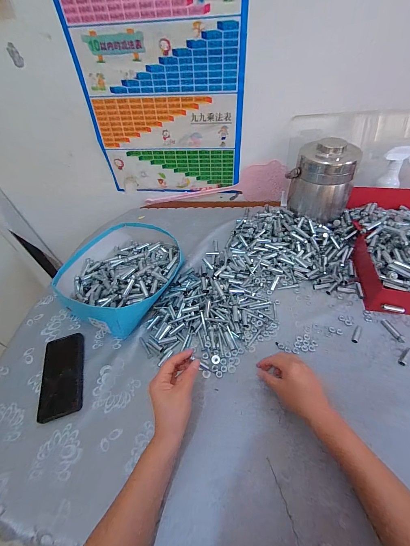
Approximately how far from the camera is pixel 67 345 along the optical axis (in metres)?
0.530

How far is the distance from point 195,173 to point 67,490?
0.853 m

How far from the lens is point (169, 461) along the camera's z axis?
0.328 m

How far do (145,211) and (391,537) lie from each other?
2.983 ft

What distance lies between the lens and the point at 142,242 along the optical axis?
72.5 cm

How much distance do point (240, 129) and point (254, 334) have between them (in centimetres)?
60.9

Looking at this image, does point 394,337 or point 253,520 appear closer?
point 253,520

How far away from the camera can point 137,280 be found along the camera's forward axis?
53.6cm

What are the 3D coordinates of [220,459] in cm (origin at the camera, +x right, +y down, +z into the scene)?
(2.4, 30.0, 38.5)

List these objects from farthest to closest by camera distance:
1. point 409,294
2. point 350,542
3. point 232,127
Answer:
point 232,127, point 409,294, point 350,542

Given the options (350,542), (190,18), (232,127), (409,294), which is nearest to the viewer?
(350,542)

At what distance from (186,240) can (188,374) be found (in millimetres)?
447

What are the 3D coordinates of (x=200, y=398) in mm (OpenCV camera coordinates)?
(-9, 232, 444)

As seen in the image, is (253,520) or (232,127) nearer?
(253,520)

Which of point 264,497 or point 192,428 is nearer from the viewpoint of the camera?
point 264,497

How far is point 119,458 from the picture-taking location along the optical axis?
39.1 cm

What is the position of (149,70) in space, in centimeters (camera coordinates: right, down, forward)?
(-14.9, -54.8, 64.9)

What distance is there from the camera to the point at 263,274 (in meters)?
0.621

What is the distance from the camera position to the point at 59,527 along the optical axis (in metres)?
0.344

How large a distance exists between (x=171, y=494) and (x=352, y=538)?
0.246m

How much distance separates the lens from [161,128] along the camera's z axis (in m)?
0.745

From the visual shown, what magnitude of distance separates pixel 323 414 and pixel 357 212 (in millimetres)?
560

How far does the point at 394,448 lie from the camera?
1.215 ft
